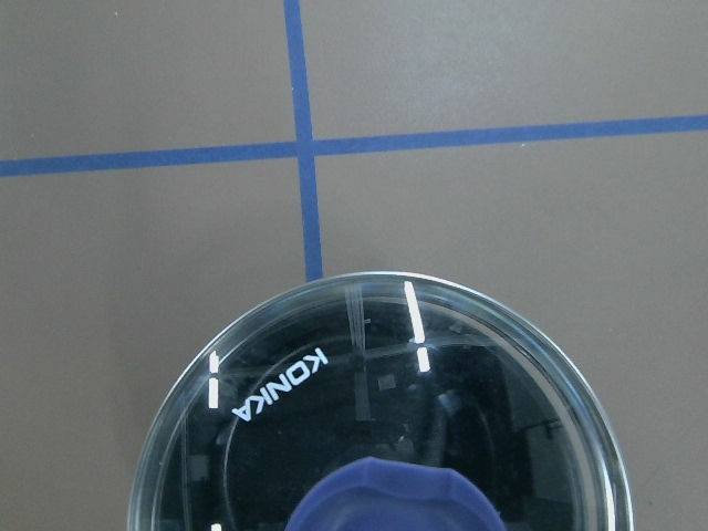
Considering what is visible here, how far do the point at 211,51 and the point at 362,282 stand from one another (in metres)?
0.19

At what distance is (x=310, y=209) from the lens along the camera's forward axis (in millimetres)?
310

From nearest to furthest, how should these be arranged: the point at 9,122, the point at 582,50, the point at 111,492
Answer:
the point at 111,492, the point at 9,122, the point at 582,50

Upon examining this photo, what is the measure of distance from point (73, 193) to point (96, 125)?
0.143 feet

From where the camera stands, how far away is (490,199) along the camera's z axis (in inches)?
12.41

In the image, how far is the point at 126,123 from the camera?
1.023 ft

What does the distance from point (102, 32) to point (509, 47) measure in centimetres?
25.7

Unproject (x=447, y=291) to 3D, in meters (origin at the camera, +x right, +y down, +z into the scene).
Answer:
(0.043, 0.011, 0.237)

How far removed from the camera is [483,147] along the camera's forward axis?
31.9cm

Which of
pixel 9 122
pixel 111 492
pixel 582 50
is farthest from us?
pixel 582 50

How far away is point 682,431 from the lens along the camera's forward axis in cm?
30.1

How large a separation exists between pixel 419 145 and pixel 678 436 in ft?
0.76

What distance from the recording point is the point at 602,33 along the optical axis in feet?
1.09

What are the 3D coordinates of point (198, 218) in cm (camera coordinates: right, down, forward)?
(-9.3, -2.9, 30.6)

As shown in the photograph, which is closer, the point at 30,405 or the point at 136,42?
the point at 30,405

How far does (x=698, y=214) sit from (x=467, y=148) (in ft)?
0.49

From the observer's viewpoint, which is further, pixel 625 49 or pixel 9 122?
pixel 625 49

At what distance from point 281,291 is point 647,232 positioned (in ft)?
0.74

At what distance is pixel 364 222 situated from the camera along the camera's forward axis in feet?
1.02

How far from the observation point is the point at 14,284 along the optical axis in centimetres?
29.6

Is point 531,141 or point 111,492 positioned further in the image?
point 531,141

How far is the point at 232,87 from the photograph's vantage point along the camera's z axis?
0.32 metres

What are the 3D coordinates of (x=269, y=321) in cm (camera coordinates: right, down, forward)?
(-3.9, 2.5, 23.7)
